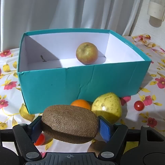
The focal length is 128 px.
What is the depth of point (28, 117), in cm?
24.7
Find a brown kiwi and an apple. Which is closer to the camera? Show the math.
Brown kiwi: pixel (69, 123), depth: about 11.9 cm
Apple: pixel (86, 53), depth: about 36.5 cm
Compare the depths: 11.9 < 36.5
Closer to the camera: brown kiwi
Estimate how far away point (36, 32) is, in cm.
33.6
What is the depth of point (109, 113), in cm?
21.2
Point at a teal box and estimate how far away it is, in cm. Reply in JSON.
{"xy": [78, 84], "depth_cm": 22.7}
